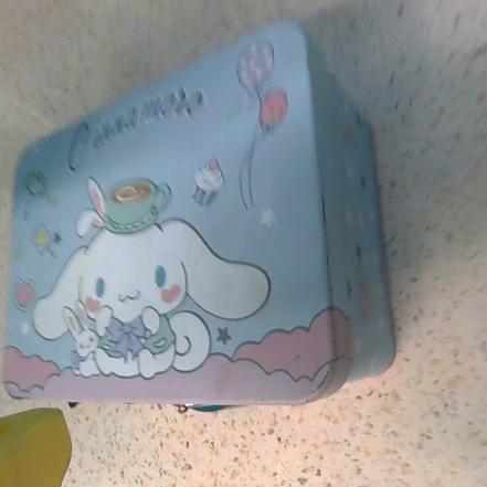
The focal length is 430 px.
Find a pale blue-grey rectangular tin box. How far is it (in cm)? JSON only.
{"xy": [199, 253], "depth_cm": 15.3}
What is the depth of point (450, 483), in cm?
17.0
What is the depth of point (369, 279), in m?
0.17
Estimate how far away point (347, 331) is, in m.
0.13
